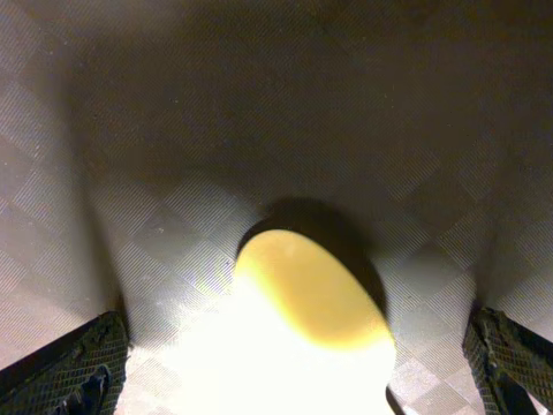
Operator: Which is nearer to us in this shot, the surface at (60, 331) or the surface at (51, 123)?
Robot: The surface at (51, 123)
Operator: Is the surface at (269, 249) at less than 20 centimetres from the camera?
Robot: Yes
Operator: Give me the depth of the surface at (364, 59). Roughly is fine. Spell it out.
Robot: Seven centimetres
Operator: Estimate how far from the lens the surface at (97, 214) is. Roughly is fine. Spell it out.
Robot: Nine centimetres
